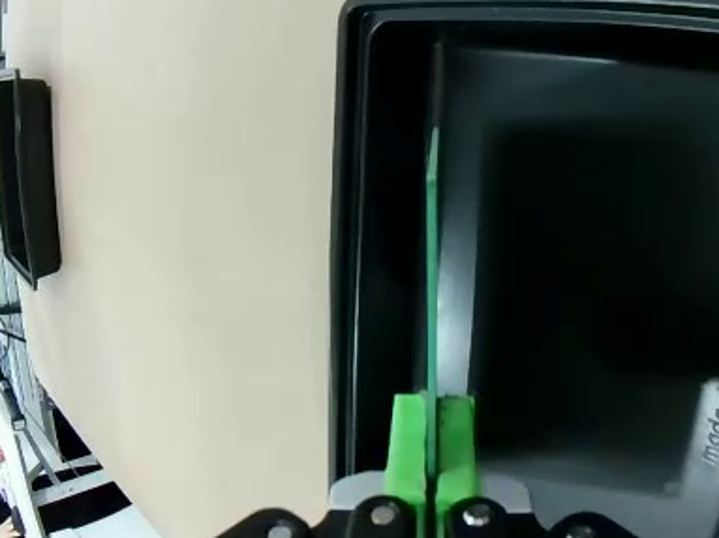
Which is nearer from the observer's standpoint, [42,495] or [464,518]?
[464,518]

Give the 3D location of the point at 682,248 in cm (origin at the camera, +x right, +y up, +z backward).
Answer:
(7.8, 0.5, -15.0)

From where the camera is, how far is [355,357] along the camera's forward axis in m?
0.213

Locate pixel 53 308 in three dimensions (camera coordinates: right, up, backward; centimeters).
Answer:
(-29.9, -3.9, -61.1)

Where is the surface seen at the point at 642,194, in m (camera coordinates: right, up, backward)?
(0.070, 0.019, -0.156)

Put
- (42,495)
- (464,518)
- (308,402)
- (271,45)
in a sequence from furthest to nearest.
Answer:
(42,495) > (308,402) > (271,45) > (464,518)

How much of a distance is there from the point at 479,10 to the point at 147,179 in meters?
0.274

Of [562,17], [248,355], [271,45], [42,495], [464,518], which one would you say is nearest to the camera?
[464,518]

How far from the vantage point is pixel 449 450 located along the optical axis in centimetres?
13.0

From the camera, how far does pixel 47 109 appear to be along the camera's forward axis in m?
0.513

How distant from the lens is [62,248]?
0.545m

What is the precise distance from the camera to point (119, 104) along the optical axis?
40.0cm

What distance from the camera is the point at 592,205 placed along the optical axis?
16.8 centimetres

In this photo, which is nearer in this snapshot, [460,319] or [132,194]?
[460,319]

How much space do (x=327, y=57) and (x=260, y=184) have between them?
7.1cm

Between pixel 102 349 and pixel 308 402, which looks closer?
pixel 308 402

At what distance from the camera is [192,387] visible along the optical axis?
0.383 meters

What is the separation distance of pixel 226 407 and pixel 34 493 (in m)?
1.923

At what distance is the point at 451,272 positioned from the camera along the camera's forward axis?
0.685 feet

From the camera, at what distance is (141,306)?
1.375 feet

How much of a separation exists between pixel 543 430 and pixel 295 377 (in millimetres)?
131

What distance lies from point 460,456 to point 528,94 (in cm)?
10.2

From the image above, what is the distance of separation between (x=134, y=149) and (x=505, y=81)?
274 mm
